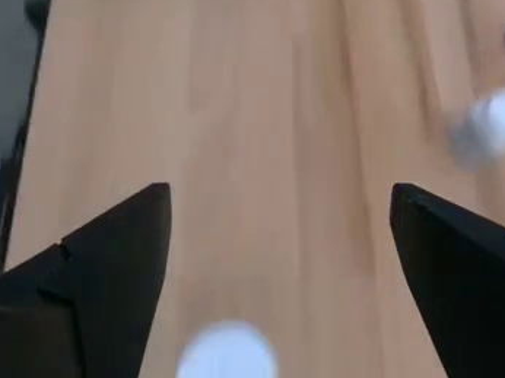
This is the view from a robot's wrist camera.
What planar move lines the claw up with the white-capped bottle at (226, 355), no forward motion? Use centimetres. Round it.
2 to the left, 13 down
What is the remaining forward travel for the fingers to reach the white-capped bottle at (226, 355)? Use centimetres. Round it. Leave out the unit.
8
